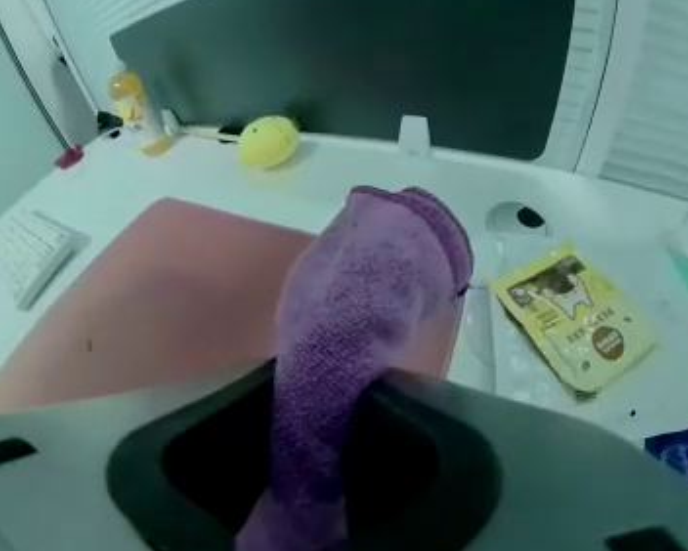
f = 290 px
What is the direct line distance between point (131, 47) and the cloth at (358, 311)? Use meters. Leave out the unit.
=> 0.685
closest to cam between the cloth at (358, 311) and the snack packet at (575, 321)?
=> cloth
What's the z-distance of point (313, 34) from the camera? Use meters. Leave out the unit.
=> 0.282
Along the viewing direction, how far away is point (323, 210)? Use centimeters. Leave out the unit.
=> 33.3
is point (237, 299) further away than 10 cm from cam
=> yes
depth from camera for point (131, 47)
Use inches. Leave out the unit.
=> 15.3
